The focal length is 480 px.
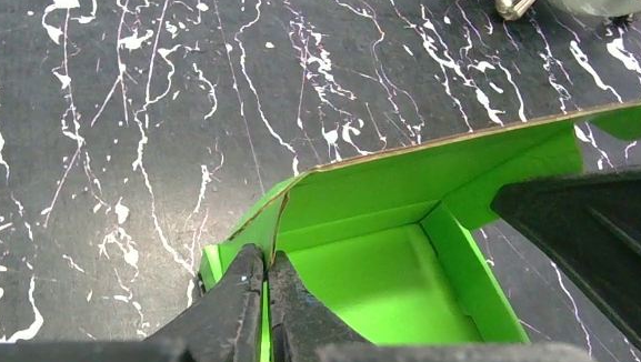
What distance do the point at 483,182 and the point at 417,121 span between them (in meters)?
0.101

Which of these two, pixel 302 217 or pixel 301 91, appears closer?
pixel 302 217

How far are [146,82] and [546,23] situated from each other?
13.43 inches

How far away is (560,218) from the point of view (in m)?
0.188

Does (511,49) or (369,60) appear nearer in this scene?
(369,60)

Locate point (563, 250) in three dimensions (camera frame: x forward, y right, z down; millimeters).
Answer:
(186, 90, 26)

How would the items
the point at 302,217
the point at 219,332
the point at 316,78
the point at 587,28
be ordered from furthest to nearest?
the point at 587,28 → the point at 316,78 → the point at 302,217 → the point at 219,332

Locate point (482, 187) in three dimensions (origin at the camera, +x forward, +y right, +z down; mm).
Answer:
(218, 70, 3)

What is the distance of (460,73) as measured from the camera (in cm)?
35.1

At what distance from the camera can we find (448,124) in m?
0.318

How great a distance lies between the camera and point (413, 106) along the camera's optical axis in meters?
0.317

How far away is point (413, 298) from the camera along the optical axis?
235mm

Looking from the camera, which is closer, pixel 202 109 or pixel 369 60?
pixel 202 109

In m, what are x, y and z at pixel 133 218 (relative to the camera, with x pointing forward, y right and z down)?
(0.212, -0.086, 0.017)

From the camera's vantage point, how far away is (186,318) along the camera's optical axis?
89 mm

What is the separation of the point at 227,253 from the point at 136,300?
0.048m

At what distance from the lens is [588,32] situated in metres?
0.445

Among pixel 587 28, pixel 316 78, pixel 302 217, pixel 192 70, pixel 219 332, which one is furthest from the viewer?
pixel 587 28

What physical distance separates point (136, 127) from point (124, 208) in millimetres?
47

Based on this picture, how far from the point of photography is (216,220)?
0.226m

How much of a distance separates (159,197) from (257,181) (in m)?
0.050

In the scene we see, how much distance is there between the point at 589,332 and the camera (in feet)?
0.880

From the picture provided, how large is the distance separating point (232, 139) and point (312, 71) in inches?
3.08
